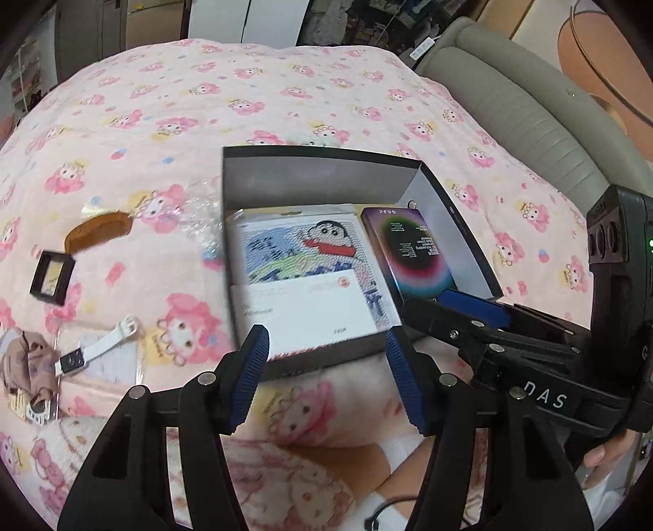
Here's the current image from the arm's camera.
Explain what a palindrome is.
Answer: A palindrome is a word or phrase that reads the same forwards and backwards.
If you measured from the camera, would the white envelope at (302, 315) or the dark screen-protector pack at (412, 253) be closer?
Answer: the white envelope
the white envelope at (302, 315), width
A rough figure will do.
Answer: 8 cm
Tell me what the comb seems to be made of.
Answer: The comb seems to be made of wood.
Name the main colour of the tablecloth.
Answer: Pale pink
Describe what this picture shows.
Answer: Black robot grippers with blue tips reach towards an open box of flat packages on a table covered with a pink cartoon-print cloth, with a comb, a watch and other small items to the left.
